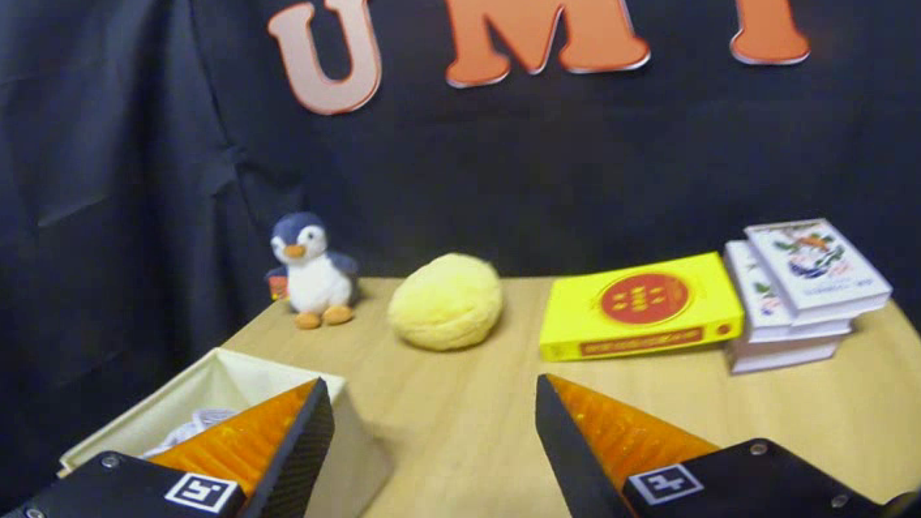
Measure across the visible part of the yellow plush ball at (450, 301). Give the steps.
Real size: about 16.5 cm
Opposite edges: (389, 301), (502, 301)
Size in the image = 502 - 389 = 113 px
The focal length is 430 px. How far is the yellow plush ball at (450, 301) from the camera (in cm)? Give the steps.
Depth = focal length * real size / size in the image = 430 * 16.5 / 113 = 62.8 cm
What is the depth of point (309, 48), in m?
0.888
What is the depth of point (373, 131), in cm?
91.5
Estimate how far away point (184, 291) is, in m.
1.025
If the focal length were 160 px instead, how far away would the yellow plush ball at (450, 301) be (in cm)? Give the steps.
Depth = focal length * real size / size in the image = 160 * 16.5 / 113 = 23.4 cm
